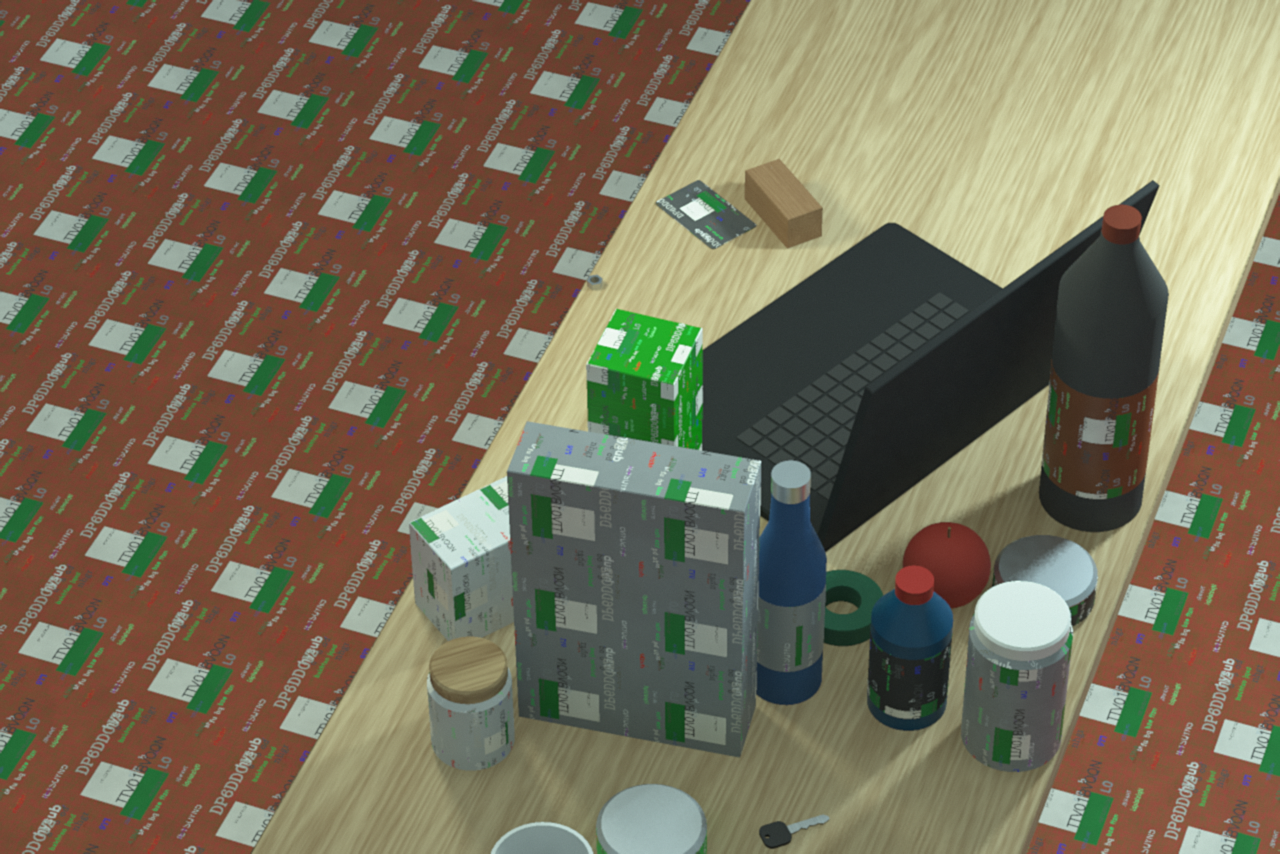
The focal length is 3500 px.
Query: What's the camera's distance to the block located at (783, 203)?
Result: 10.5 feet
Query: Say which is more distant from the camera: the bottle located at (909, 653) or pixel (1190, 432).
Result: Pixel (1190, 432)
Query: From where the camera stands, is the jar located at (470, 704) or pixel (1138, 591) closer?
Result: The jar located at (470, 704)
Query: Give me the depth of the box located at (635, 587).
Result: 8.7 feet
Query: How far off is pixel (728, 662) from whoever took this picture?
Result: 8.8 feet
Query: Between the box located at (635, 587) and the bottle located at (909, 653), how far is it?
Result: 0.8 feet
Query: How far away does pixel (323, 816) sit from the point where this was shot?
Result: 9.0 feet
